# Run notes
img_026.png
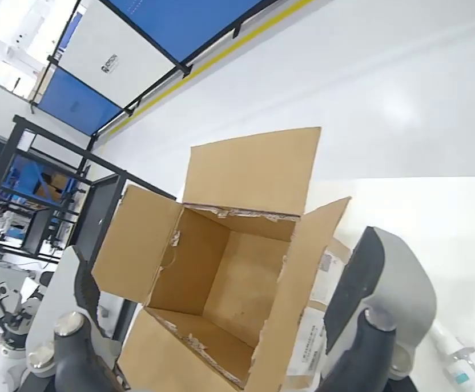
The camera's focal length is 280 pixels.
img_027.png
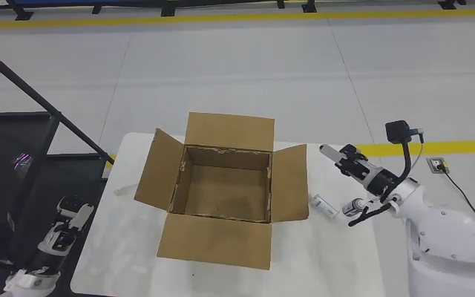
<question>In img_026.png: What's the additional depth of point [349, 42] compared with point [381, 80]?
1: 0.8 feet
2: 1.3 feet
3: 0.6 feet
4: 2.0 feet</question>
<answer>1</answer>
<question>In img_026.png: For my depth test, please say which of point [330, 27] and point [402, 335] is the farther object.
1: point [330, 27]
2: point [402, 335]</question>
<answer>1</answer>
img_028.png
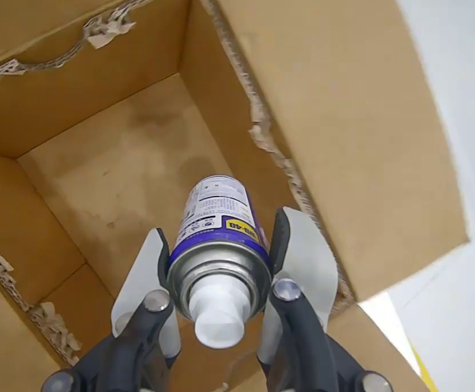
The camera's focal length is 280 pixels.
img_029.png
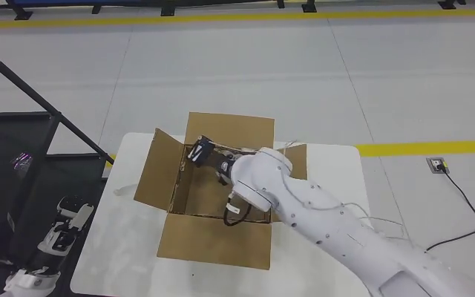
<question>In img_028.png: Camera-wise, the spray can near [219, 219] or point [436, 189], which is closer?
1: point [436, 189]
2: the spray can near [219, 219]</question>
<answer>2</answer>
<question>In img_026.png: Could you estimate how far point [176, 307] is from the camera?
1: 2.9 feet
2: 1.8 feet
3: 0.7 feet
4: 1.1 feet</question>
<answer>2</answer>
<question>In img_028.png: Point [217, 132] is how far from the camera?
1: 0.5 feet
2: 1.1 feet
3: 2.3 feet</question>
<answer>2</answer>
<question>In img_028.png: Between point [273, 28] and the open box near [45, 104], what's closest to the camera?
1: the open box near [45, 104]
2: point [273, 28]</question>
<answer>2</answer>
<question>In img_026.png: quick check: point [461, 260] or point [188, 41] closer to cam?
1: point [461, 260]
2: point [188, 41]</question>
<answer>1</answer>
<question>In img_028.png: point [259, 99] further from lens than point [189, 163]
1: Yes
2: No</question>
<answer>2</answer>
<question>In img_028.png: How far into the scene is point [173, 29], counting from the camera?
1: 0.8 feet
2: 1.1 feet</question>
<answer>1</answer>
